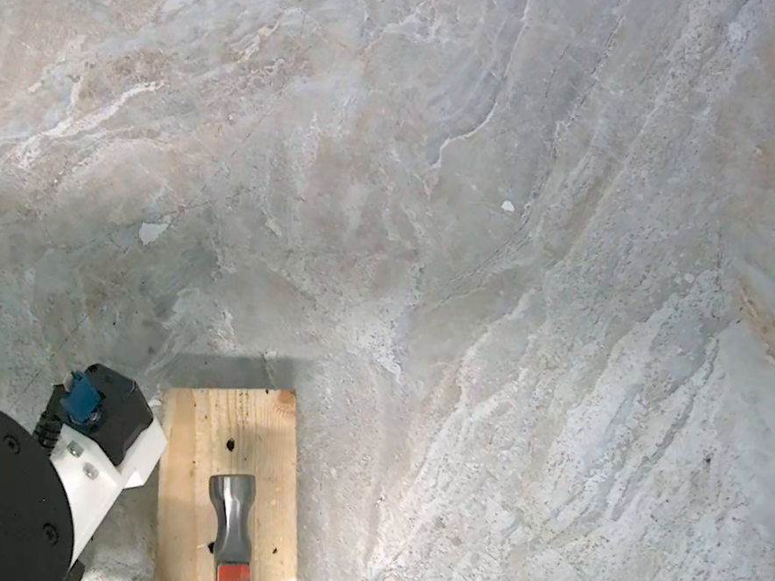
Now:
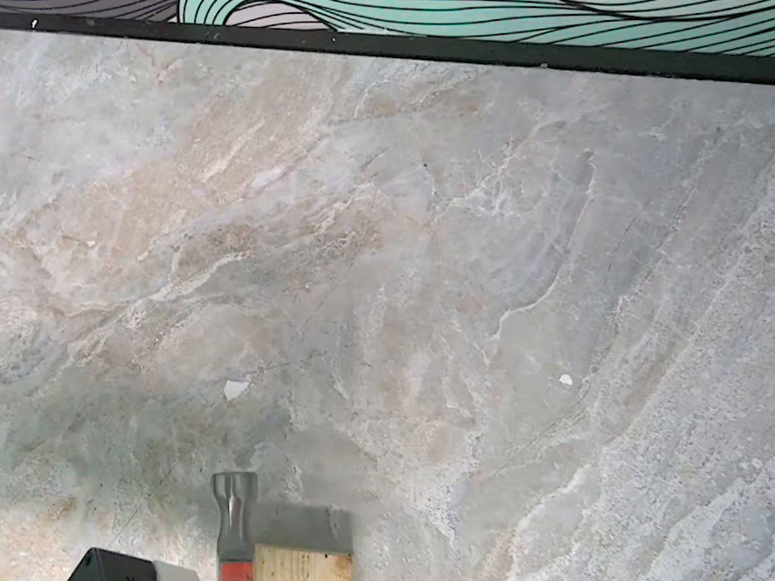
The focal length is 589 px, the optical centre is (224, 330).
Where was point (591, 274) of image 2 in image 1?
[528, 100]
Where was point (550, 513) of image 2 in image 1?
[496, 340]
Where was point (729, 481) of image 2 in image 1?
[664, 297]
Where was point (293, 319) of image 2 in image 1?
[216, 153]
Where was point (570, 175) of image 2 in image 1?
[505, 2]
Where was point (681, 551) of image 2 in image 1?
[623, 367]
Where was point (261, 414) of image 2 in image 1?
[184, 258]
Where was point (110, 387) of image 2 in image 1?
[0, 236]
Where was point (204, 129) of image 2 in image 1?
out of view
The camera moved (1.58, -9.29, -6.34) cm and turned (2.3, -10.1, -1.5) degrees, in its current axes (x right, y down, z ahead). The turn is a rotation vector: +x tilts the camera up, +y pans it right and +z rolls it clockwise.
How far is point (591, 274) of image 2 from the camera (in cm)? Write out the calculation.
Match in image 1: (528, 100)
Lens distortion: small, but non-square pixels can throw off triangulation
Estimated depth ≈ 45.2 cm
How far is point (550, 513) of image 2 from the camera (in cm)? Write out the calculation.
Match in image 1: (496, 340)
Lens distortion: small, but non-square pixels can throw off triangulation
Estimated depth ≈ 41.2 cm
